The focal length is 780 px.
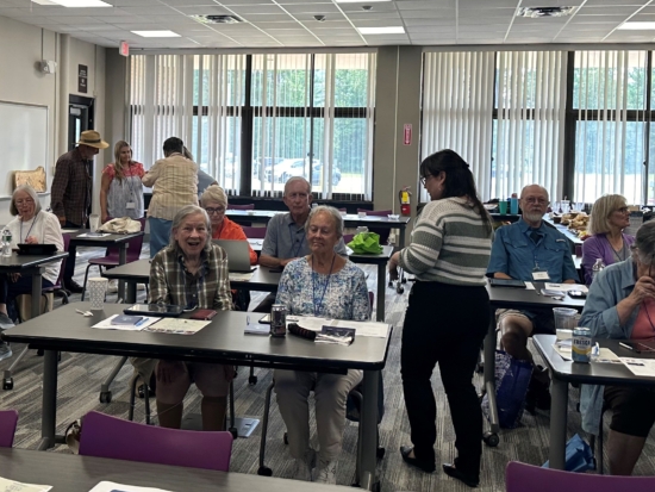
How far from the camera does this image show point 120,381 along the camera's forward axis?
5.23m

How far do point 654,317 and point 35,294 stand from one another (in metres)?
3.82

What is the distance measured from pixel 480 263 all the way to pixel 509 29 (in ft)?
23.8

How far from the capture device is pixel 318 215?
373cm

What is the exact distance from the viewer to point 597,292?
142 inches

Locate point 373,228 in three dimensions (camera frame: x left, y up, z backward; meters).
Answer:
(-0.49, 0.21, -8.78)

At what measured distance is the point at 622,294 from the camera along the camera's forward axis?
11.6 feet

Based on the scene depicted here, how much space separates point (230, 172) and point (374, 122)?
2.47 metres

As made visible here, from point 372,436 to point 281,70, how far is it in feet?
31.9

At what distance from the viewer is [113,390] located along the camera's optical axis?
5020 millimetres

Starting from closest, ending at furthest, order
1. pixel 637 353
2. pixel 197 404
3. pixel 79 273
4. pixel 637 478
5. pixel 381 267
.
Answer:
pixel 637 478, pixel 637 353, pixel 197 404, pixel 381 267, pixel 79 273

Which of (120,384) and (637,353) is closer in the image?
(637,353)

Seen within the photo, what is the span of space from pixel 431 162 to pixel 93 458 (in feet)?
6.96

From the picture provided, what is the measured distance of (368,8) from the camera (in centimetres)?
866

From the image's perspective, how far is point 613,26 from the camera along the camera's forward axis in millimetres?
9721

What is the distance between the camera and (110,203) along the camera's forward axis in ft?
26.3

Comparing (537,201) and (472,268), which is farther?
(537,201)

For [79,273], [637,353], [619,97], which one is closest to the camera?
[637,353]

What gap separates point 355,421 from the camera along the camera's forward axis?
4.14m

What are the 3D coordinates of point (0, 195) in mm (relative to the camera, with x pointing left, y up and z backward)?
(4129, 619, -9473)

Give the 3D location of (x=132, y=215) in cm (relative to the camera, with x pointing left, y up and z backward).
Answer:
(206, 32, -809)

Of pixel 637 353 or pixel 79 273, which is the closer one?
pixel 637 353

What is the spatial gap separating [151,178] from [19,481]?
518 cm
